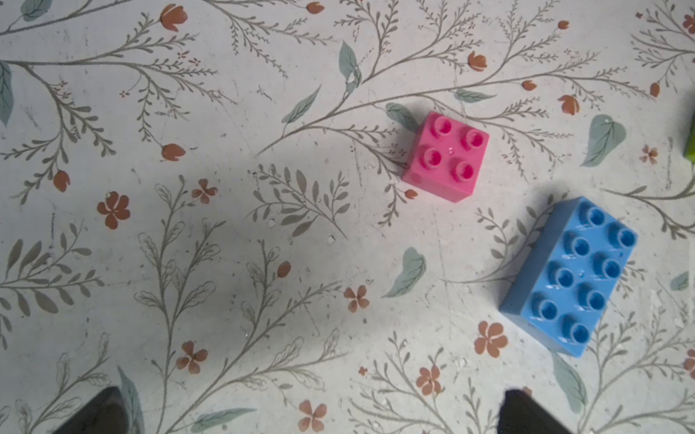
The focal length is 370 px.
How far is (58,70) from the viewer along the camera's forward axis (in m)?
0.186

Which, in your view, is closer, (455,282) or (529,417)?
(529,417)

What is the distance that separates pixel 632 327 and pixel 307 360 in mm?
164

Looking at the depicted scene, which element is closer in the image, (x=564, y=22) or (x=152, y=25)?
(x=152, y=25)

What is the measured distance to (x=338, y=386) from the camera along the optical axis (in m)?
0.180

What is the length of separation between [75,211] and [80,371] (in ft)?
0.237

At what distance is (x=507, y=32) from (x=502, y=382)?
17.9cm

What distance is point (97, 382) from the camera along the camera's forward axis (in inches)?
6.58

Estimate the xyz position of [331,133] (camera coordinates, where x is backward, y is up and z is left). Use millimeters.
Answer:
(-198, 42, 9)

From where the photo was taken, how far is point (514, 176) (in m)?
0.206

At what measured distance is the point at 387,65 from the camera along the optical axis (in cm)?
20.8

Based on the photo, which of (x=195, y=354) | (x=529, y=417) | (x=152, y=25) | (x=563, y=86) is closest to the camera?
(x=529, y=417)

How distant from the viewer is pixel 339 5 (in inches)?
8.28

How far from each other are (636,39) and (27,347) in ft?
1.187

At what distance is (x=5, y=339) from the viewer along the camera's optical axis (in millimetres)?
165

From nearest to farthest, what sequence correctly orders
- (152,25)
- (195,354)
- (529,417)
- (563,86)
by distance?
(529,417) < (195,354) < (152,25) < (563,86)

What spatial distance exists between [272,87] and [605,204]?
0.620 feet

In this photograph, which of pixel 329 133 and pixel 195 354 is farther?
pixel 329 133

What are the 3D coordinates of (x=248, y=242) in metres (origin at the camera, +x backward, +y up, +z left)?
(-0.185, -0.012, 0.051)

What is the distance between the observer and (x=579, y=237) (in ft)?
0.590

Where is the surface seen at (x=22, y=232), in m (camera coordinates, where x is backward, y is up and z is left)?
(-0.173, -0.007, 0.162)

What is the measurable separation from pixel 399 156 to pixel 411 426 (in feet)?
0.406

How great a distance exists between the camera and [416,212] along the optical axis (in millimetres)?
197
